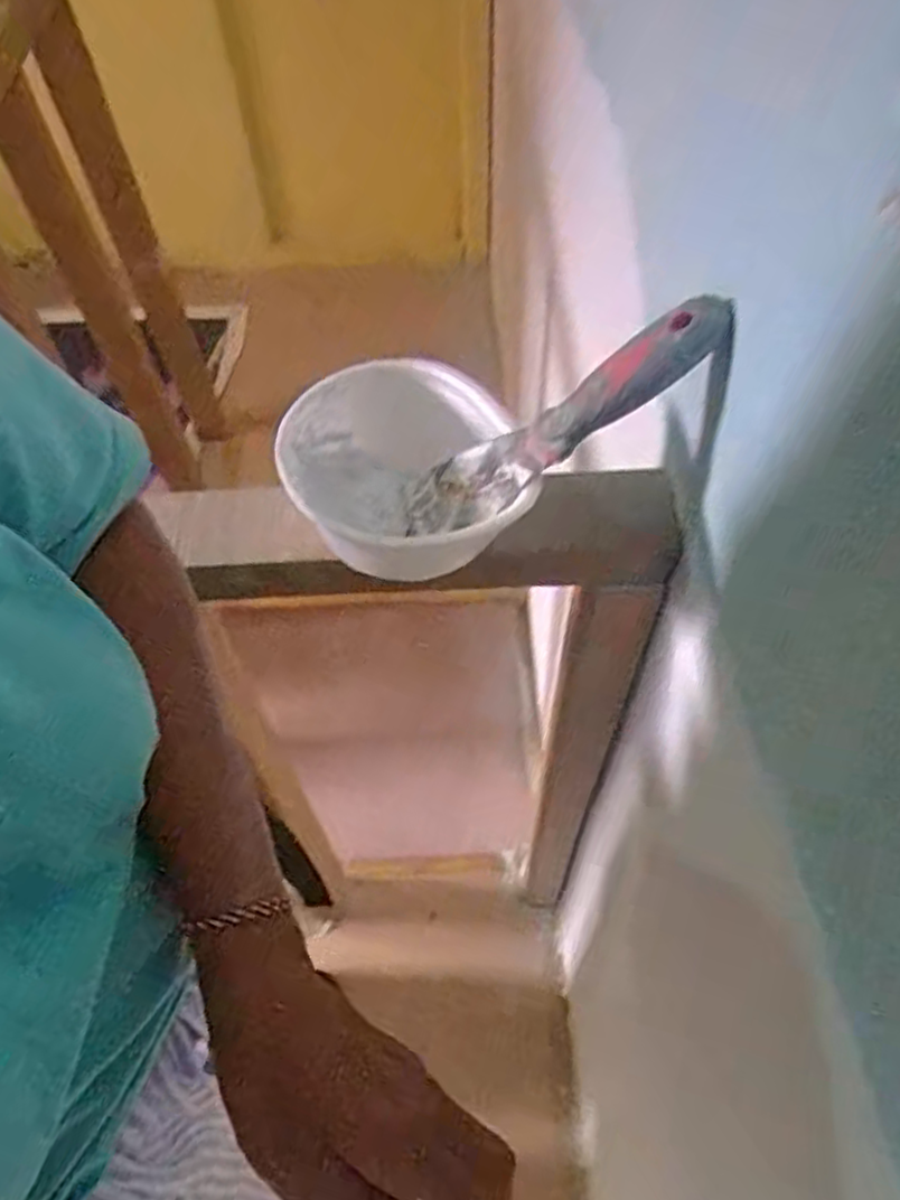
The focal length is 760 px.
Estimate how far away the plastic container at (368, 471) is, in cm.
43.4
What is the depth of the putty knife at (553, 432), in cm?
39.5
